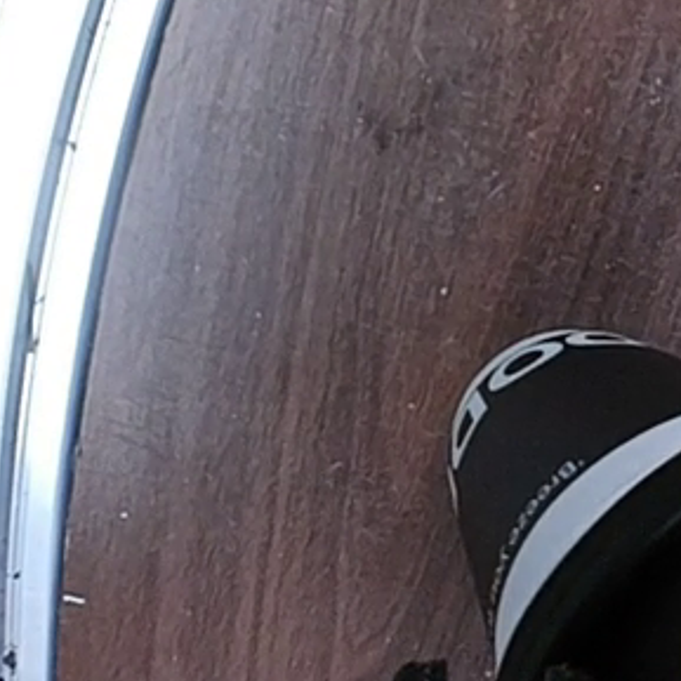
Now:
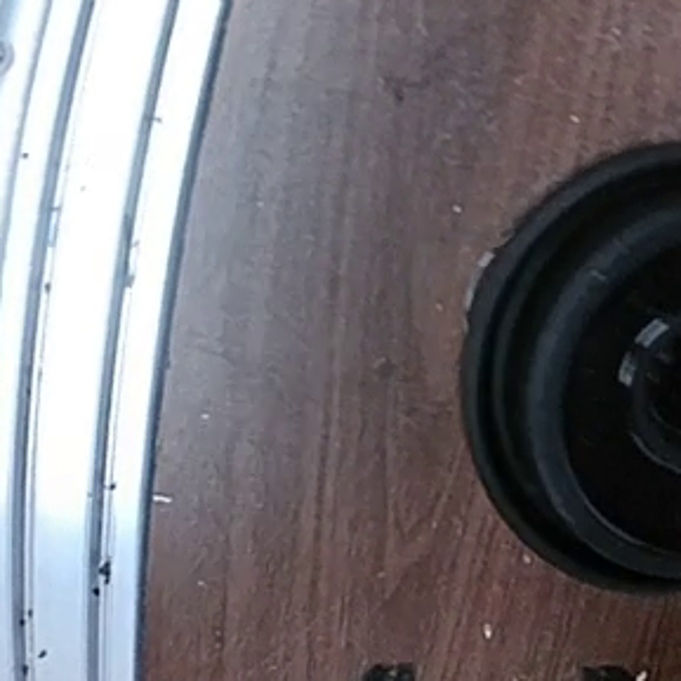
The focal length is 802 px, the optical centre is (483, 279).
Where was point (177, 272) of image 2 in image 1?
[91, 345]
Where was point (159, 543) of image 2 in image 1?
[71, 642]
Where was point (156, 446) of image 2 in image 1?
[66, 543]
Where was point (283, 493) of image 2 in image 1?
[216, 602]
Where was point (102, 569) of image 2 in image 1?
[7, 659]
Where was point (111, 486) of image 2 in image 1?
[15, 576]
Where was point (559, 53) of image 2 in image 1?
[587, 102]
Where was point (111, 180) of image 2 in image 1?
[11, 224]
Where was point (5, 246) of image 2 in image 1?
out of view
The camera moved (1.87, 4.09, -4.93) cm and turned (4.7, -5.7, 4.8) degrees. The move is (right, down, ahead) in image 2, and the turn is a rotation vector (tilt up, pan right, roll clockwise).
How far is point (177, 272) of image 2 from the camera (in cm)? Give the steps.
In image 1: (91, 345)
Lens distortion: too large to triangulate
Estimated depth ≈ 23.8 cm
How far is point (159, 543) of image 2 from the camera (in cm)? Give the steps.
In image 1: (71, 642)
Lens distortion: too large to triangulate
Estimated depth ≈ 24.2 cm
